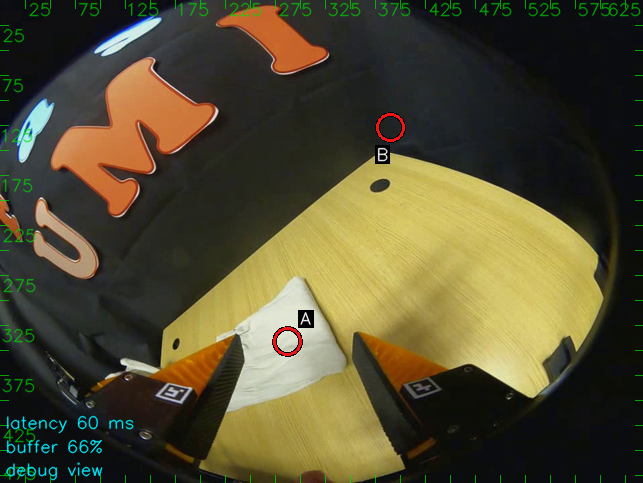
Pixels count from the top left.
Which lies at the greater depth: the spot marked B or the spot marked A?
The spot marked B.
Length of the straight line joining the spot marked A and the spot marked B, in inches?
Around 26 inches.
